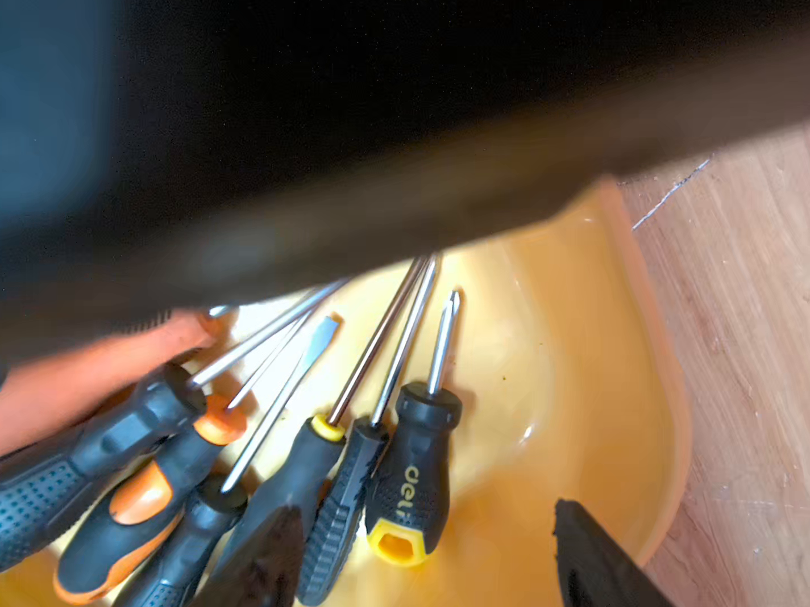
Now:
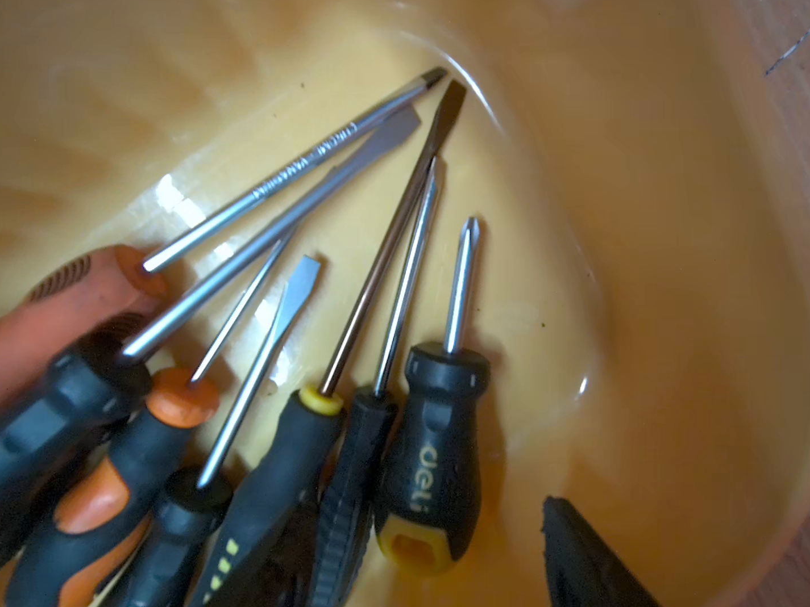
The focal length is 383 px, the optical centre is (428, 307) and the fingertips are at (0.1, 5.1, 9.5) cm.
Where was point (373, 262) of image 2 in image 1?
[380, 322]
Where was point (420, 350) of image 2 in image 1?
[409, 391]
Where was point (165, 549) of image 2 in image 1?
[192, 540]
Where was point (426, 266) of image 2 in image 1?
[421, 326]
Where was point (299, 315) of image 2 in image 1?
[317, 362]
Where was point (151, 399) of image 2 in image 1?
[199, 421]
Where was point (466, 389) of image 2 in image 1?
[443, 423]
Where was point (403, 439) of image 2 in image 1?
[392, 460]
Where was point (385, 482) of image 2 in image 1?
[376, 494]
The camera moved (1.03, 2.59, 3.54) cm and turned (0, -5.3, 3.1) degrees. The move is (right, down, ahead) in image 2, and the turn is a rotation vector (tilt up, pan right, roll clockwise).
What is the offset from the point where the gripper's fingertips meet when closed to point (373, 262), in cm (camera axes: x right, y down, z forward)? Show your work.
Match in image 1: (380, 322)
Lens distortion: small
With the camera's turn undone = (380, 322) rotated by (0, 5.3, -3.1) degrees = (417, 323)
Parallax in y = 323 - 262 = 61 px
Pixels from centre = 323 - 307 = 16 px
Depth = (focal length * move down - pixels from centre * move ahead) / parallax = (383 * 2.59 - 16 * 3.54) / 61 = (991.97 - 56.64) / 61 = 935.33 / 61 = 15.3 cm
Right of the camera = (x - centre x) * depth / focal length = (373 - 428) * 15.3 / 383 = -2.2 cm
Down from the camera = (y - centre y) * depth / focal length = (262 - 307) * 15.3 / 383 = -1.8 cm
From the fingertips = (right, down, depth) - fingertips = (-2.2, -1.8, 15.3) - (0.1, 5.1, 9.5) = (-2.3, -6.9, 5.8) cm
Is that point where the fingertips would close? no
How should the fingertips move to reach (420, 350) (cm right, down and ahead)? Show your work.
Match in image 1: (409, 391)
Lens distortion: small, but non-square pixels can throw off triangulation
Estimated depth ≈ 13.9 cm
Right of the camera ≈ -0.3 cm
Down from the camera ≈ 1.4 cm
From the fingertips = (right, down, depth) - fingertips = (-0.3, 1.4, 13.9) - (0.1, 5.1, 9.5) = (-0.4, -3.7, 4.4) cm
Is that point where the fingertips would close? no
